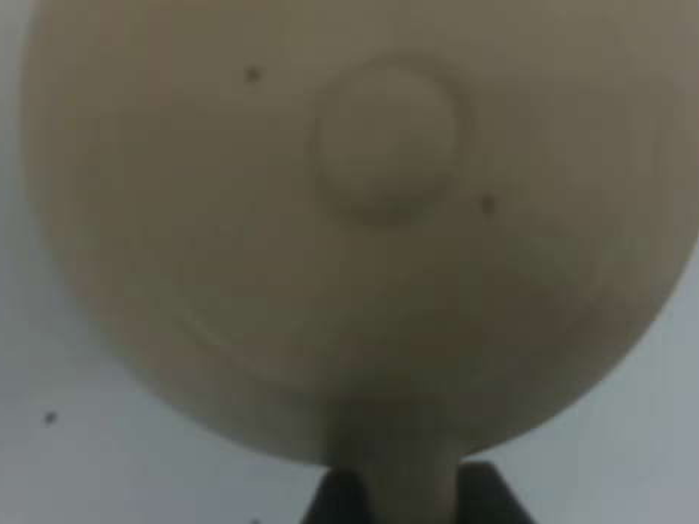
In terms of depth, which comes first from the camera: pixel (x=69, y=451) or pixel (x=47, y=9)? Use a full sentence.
From the camera's viewpoint, the closer of pixel (x=69, y=451) and pixel (x=47, y=9) is pixel (x=47, y=9).
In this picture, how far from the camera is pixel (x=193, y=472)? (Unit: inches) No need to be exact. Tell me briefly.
The depth at pixel (x=193, y=472) is 11 inches.
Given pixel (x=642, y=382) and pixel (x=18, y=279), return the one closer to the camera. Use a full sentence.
From the camera's viewpoint, the closer of pixel (x=642, y=382) and pixel (x=18, y=279) is pixel (x=18, y=279).
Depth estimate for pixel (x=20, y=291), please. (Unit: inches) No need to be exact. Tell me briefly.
The range from the camera to pixel (x=20, y=291) is 9 inches.
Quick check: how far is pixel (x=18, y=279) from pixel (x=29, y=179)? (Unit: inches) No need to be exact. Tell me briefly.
The distance from pixel (x=18, y=279) to pixel (x=29, y=179) is 1 inch.
